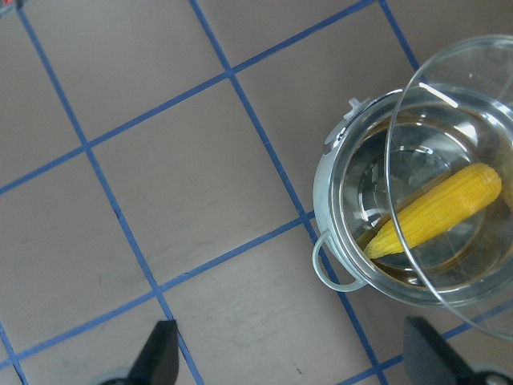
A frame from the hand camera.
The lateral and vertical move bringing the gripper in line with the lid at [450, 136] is 22.6 centimeters right and 9.6 centimeters up.
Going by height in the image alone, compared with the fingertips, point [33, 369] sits lower.
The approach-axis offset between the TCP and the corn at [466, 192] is 27.9 centimeters.
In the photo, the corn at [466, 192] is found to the right of the gripper.
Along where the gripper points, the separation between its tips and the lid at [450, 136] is 31.1 centimeters.
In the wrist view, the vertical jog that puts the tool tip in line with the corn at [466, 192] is 2.9 centimeters up.
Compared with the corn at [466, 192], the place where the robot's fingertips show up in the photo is lower.
